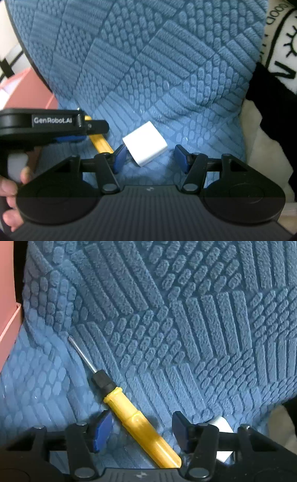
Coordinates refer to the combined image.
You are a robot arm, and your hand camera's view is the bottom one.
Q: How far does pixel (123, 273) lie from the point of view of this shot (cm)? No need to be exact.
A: Depth: 13 centimetres.
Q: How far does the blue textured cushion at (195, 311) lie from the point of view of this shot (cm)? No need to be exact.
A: Depth: 15 centimetres.
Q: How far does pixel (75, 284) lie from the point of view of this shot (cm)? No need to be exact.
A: Depth: 14 centimetres.
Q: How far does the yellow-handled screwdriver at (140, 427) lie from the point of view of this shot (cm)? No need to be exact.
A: Depth: 15 centimetres.
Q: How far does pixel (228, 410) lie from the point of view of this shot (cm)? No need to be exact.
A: Depth: 21 centimetres.
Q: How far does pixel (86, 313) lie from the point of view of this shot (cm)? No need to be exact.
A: Depth: 16 centimetres.
